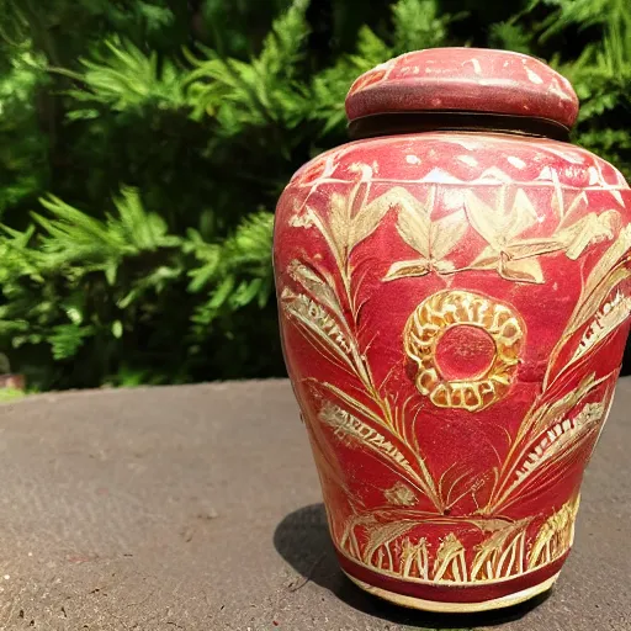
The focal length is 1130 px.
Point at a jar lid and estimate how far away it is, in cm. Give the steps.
Position in the image: (465, 85)
Edge pixels: (354, 83), (573, 90)
Size in pixels = sqrt((573 - 354)^2 + (90 - 83)^2) = 219 px
Real size: about 10.7 cm
Depth = focal length * real size / size in pixels = 1130 * 10.7 / 219 = 55.2 cm
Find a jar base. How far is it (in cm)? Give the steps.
Position in the image: (457, 605)
Edge pixels: (361, 588), (553, 583)
Size in pixels = sqrt((553 - 361)^2 + (588 - 583)^2) = 192 px
Real size: about 9.7 cm
Depth = focal length * real size / size in pixels = 1130 * 9.7 / 192 = 57.1 cm
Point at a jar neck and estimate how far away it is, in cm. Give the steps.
Position in the image: (455, 123)
Edge pixels: (349, 123), (568, 131)
Size in pixels = sqrt((568 - 349)^2 + (131 - 123)^2) = 219 px
Real size: about 10.8 cm
Depth = focal length * real size / size in pixels = 1130 * 10.8 / 219 = 55.7 cm
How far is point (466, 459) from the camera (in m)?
0.548
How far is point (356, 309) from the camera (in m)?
0.542
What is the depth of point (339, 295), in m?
0.546
